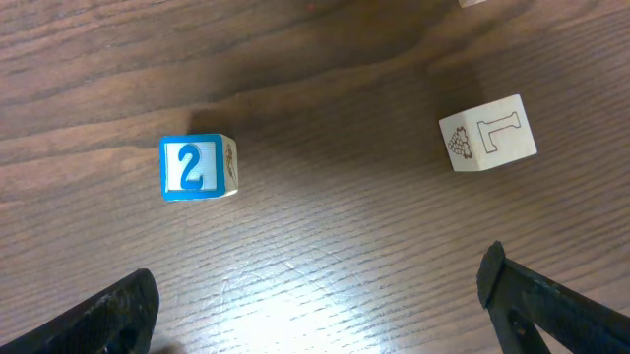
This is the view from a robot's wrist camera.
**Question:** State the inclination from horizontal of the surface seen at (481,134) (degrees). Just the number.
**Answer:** 3

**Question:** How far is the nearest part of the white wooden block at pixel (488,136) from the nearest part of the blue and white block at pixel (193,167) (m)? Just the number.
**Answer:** 0.111

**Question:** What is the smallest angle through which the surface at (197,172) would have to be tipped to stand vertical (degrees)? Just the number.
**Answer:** 89

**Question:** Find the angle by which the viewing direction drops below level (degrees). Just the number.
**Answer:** 88

